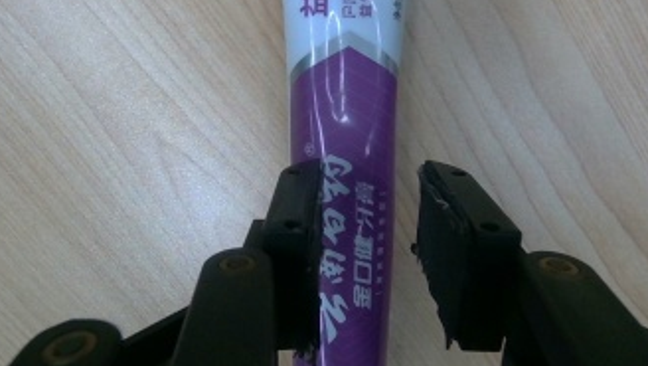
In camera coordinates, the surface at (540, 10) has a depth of 0.14 metres.
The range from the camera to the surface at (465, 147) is 0.14 metres.
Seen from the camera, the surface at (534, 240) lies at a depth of 0.15 metres.
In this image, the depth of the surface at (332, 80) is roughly 0.12 metres.
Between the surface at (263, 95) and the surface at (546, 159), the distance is 0.10 metres.
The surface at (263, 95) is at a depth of 0.14 metres.
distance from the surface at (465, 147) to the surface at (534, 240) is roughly 0.04 metres
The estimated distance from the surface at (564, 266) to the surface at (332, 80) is 0.07 metres.
